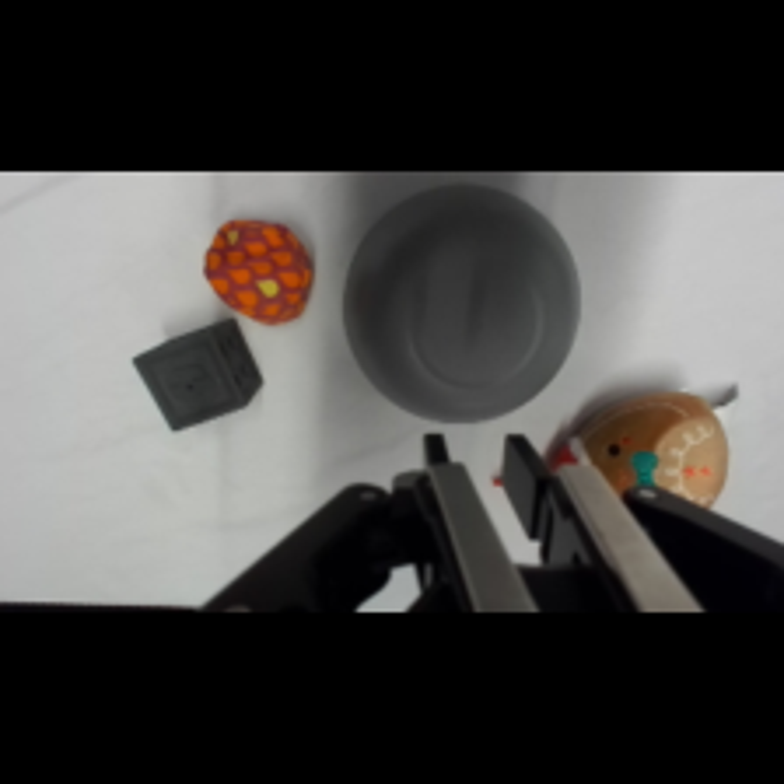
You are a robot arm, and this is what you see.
Operator: Determine whether the orange patterned ball is narrower than 0.03 metres.
Robot: No
Operator: I'm about to grab the dark cube. How wide is it?
Robot: 0.069 metres
Operator: Quick one: depth of the grey bowl?
Robot: 0.262 metres
